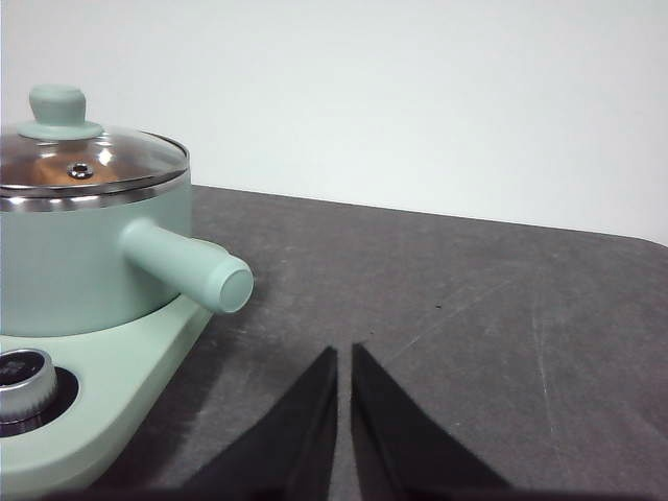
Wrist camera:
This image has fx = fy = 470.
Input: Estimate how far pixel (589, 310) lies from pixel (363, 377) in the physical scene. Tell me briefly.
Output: roughly 18.3 in
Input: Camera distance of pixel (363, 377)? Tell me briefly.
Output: Roughly 4.0 in.
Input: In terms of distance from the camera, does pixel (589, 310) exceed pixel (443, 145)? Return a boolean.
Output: false
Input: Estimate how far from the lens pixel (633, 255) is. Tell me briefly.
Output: 25.4 in or so.
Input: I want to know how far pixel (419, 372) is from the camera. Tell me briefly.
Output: Around 14.6 in.
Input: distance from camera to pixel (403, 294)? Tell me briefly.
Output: Roughly 19.0 in from the viewpoint.
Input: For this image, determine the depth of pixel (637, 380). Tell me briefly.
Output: 15.3 in from the camera.
